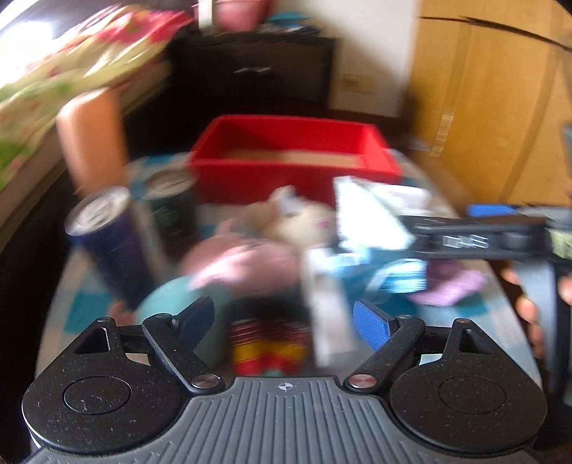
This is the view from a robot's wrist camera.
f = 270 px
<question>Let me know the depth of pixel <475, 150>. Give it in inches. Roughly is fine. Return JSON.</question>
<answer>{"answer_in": 26}</answer>
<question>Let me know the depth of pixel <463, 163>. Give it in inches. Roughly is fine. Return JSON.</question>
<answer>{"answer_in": 29}</answer>
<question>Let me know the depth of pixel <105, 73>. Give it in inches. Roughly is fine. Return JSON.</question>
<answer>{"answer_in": 15}</answer>
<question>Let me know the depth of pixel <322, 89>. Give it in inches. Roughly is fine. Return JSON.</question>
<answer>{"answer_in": 29}</answer>
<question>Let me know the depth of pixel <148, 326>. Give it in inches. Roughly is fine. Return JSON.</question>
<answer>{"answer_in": 3}</answer>
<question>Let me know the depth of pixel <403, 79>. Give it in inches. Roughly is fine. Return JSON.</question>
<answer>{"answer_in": 40}</answer>
